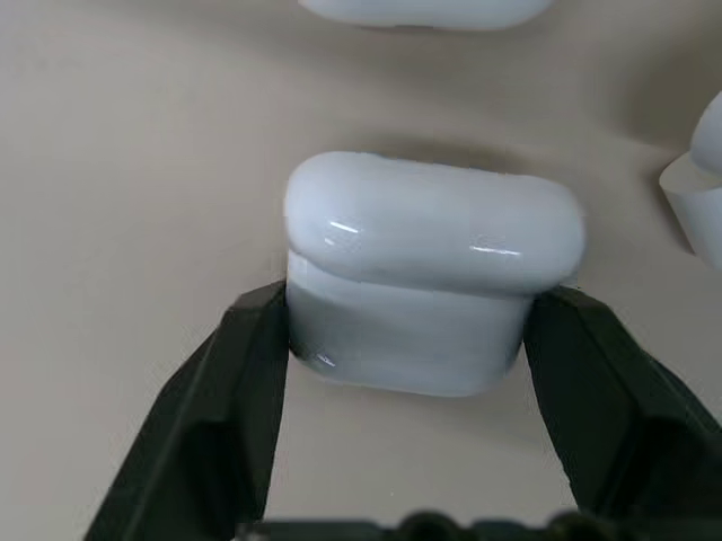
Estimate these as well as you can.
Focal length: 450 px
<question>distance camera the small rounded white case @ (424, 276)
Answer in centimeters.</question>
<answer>7.7cm</answer>
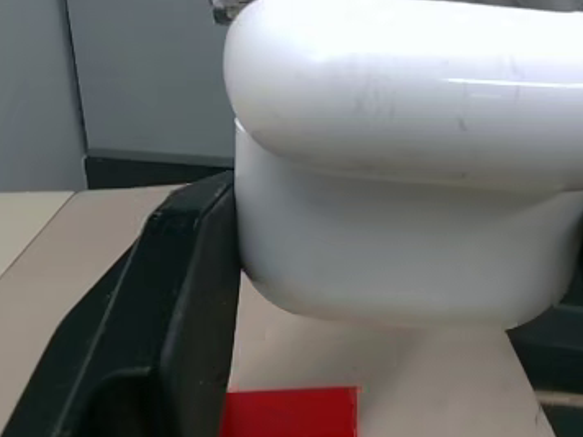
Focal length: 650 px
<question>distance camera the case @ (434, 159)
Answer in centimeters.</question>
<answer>7.3cm</answer>
